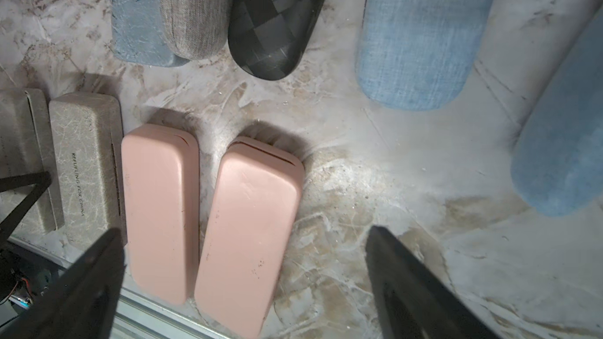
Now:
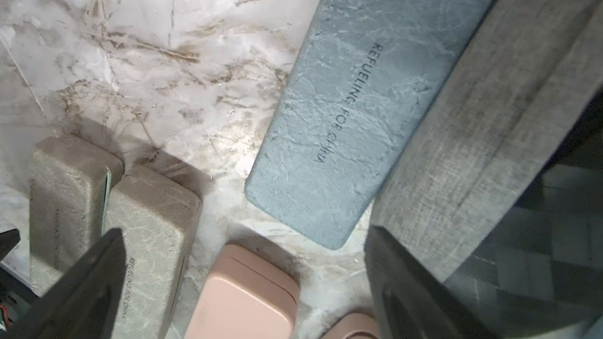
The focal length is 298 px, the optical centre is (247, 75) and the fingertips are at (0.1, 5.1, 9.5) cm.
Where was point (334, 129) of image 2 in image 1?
out of view
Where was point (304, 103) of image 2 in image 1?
out of view
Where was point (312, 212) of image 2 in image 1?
[148, 42]
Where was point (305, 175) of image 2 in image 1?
[135, 15]
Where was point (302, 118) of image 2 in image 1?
out of view
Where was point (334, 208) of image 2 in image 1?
[156, 30]
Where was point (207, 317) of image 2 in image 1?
[130, 180]
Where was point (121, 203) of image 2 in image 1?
[55, 109]
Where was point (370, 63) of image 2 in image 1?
out of view
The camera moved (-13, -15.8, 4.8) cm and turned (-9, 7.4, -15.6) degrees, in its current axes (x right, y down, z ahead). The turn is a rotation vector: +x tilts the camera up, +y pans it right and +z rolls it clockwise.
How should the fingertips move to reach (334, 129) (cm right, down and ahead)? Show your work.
In image 1: out of view, so can't triangulate
Depth ≈ 15.4 cm
Right of the camera ≈ 4.5 cm
Down from the camera ≈ 2.6 cm
From the fingertips = (right, down, depth) − fingertips = (4.5, 2.6, 15.4) − (0.1, 5.1, 9.5) = (4.4, -2.5, 5.9) cm
Between the fingers? no
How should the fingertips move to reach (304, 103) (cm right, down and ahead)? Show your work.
In image 1: out of view, so can't triangulate
Depth ≈ 15.6 cm
Right of the camera = (x − centre x) × depth / focal length = (304 − 247) × 15.6 / 298 = 3.0 cm
Down from the camera = (y − centre y) × depth / focal length = (103 − 75) × 15.6 / 298 = 1.5 cm
From the fingertips = (right, down, depth) − fingertips = (3.0, 1.5, 15.6) − (0.1, 5.1, 9.5) = (2.9, -3.6, 6.1) cm
Between the fingers? no
